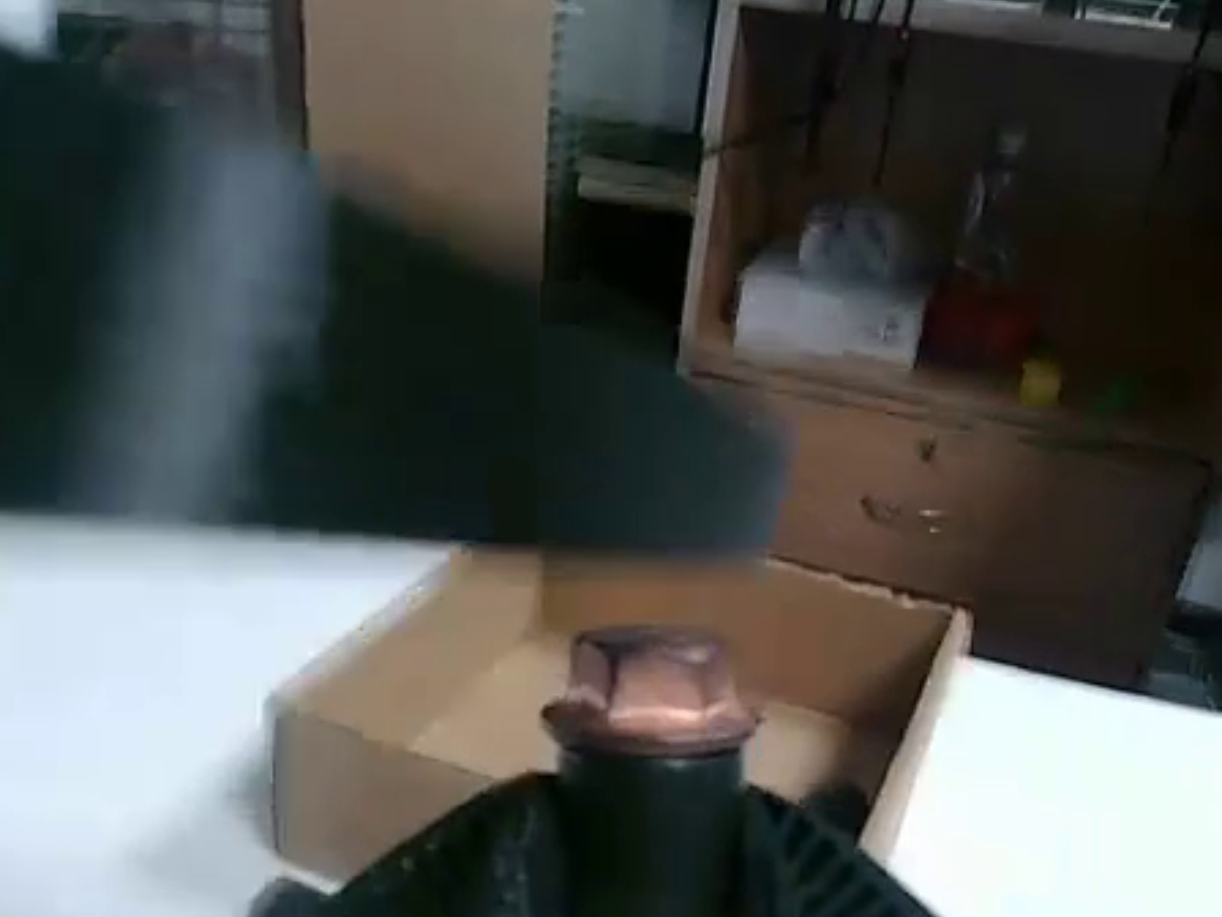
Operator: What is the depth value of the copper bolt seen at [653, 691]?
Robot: 12.3 cm
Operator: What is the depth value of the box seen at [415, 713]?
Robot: 37.5 cm
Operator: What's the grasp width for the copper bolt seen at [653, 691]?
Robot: 1.8 cm
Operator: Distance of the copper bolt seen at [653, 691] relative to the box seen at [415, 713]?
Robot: 26.5 cm
